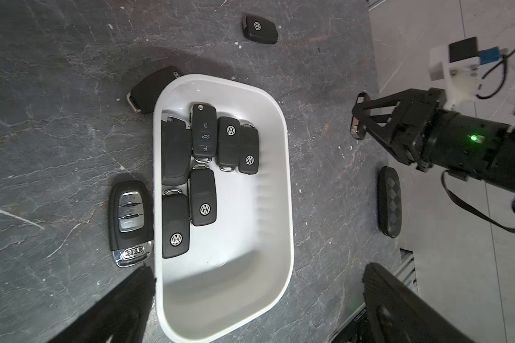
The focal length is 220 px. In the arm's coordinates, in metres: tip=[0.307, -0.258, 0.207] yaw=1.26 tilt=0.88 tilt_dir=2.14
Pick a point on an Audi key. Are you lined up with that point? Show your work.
Audi key: pixel (131, 220)
Spot straight below the gripper: (159, 231)
Offset right in the image ≈ -0.026 m
Offset up in the image ≈ 0.013 m
Image right, in the arm's axes = (cos(yaw), sin(yaw)) = (cos(1.26), sin(1.26)) = (0.306, 0.952)
Image up, in the arm's axes = (-sin(yaw), cos(yaw)) = (-0.952, 0.306)
Move = offset right · image right + offset up · image up = -0.026 · (0.306, 0.952) + 0.013 · (-0.952, 0.306) = (-0.020, -0.021) m
New position = tip + move = (0.307, -0.258) + (-0.020, -0.021) = (0.287, -0.279) m
Distance to move = √((-0.020)² + (-0.021)²) = 0.029 m
Lined up (within 0.02 m)? 0.029 ≥ 0.02, so no
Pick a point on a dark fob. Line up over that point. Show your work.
Dark fob: pixel (153, 88)
Spot straight below the gripper: (159, 231)
Offset right in the image ≈ -0.017 m
Offset up in the image ≈ 0.144 m
Image right, in the arm's axes = (cos(yaw), sin(yaw)) = (cos(1.26), sin(1.26)) = (0.306, 0.952)
Image up, in the arm's axes = (-sin(yaw), cos(yaw)) = (-0.952, 0.306)
Move = offset right · image right + offset up · image up = -0.017 · (0.306, 0.952) + 0.144 · (-0.952, 0.306) = (-0.142, 0.028) m
New position = tip + move = (0.307, -0.258) + (-0.142, 0.028) = (0.165, -0.230) m
Distance to move = √((-0.142)² + 0.028²) = 0.145 m
Already lined up (within 0.02 m)? 0.145 ≥ 0.02, so no
